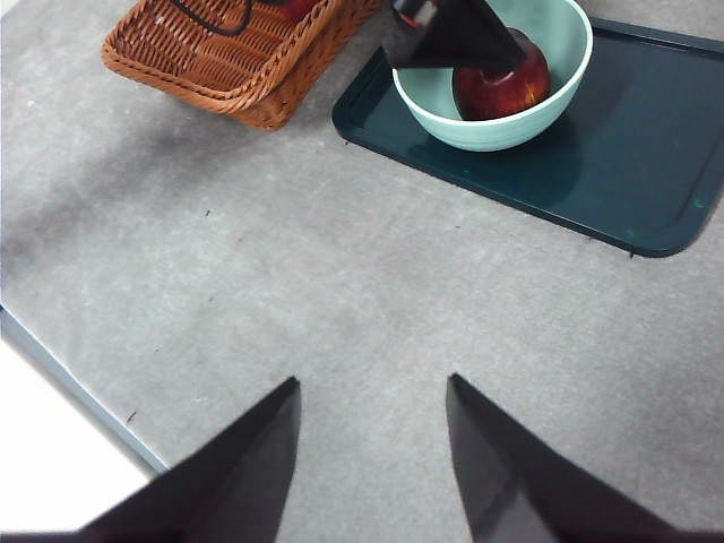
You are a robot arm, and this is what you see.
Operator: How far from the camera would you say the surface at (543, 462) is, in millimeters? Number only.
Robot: 82
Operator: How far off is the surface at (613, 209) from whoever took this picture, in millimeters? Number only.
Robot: 307
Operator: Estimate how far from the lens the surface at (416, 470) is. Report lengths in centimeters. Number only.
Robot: 27.7
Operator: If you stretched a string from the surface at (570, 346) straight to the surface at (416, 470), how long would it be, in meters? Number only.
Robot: 0.109
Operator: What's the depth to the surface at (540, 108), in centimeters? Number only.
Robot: 28.5
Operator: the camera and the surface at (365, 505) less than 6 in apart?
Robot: no
